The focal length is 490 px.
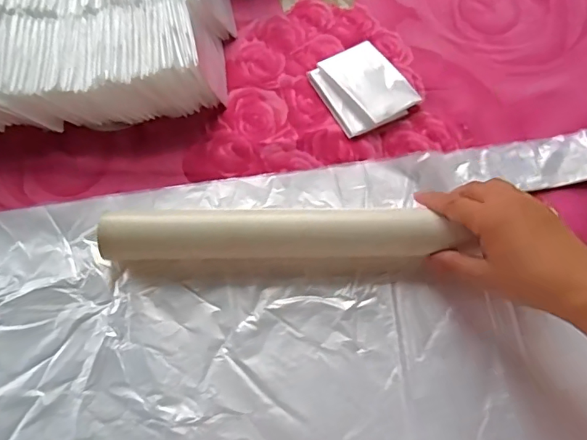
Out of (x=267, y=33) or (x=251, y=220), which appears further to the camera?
(x=267, y=33)

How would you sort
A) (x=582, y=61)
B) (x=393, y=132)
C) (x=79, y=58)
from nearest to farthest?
(x=79, y=58) < (x=393, y=132) < (x=582, y=61)

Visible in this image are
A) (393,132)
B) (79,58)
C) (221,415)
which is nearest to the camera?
(221,415)

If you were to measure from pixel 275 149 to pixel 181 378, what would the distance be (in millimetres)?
210

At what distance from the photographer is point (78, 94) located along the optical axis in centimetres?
40.6

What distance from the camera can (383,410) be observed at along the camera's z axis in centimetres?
35.8

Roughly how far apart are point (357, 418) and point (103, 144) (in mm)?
318

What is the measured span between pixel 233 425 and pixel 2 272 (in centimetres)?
21.9

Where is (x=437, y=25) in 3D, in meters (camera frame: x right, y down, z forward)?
(0.153, -0.207, 0.517)

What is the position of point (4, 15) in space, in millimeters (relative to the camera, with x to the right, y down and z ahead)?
(-255, -181, 428)

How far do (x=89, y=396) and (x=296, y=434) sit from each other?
15.3cm

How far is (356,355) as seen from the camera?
0.373 metres

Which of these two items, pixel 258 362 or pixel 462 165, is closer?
pixel 258 362

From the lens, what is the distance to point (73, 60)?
1.357 ft

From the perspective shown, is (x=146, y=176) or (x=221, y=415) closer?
(x=221, y=415)

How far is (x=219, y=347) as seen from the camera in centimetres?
37.0

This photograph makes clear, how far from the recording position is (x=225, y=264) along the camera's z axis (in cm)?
38.2

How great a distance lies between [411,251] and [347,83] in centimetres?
17.7

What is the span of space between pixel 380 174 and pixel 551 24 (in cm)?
27.3

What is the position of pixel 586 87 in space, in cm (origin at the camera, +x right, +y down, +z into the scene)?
(29.4, -13.3, 48.8)

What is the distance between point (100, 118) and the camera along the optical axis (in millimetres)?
437

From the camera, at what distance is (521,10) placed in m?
0.526

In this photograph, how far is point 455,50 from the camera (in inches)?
19.75
